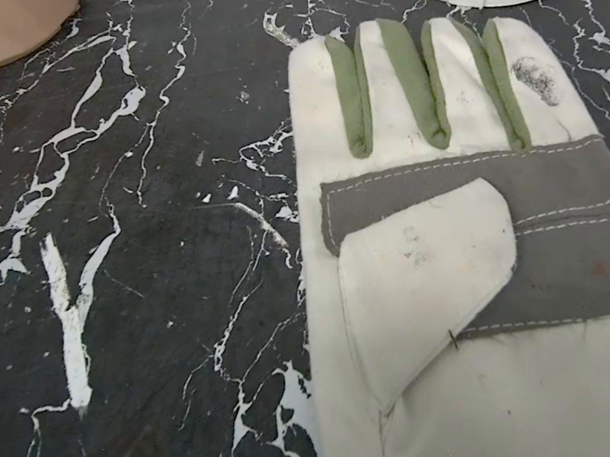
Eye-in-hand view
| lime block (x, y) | can't see any lime block |
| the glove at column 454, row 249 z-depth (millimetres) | 187 |
